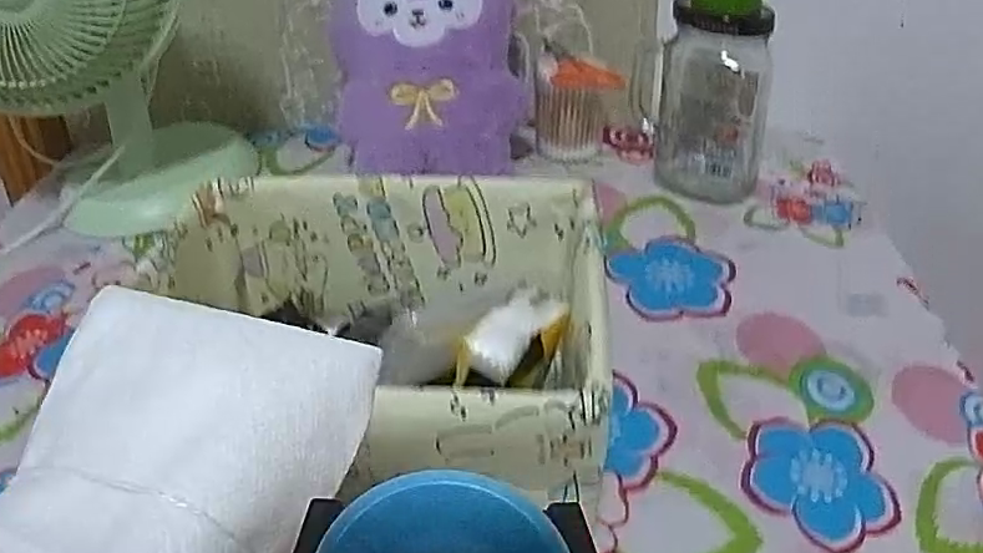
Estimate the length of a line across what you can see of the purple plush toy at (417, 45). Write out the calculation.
True span ≈ 13.2 cm
Opposite edges: (334, 51), (511, 39)
Span in pixels = sqrt((511 - 334)^2 + (51 - 39)^2) = 177 px
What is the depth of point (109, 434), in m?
0.13
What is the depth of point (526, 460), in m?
0.26
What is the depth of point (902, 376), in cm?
38.1
